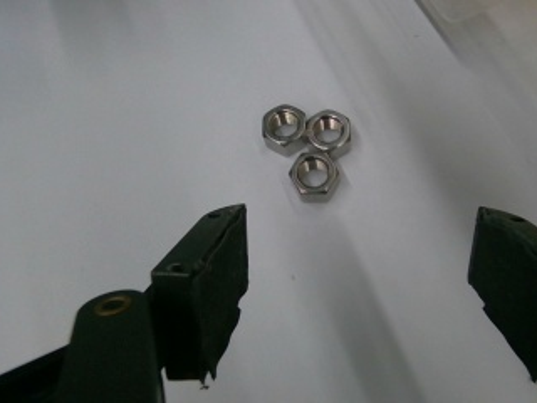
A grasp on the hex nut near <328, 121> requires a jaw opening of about 2.1 cm.
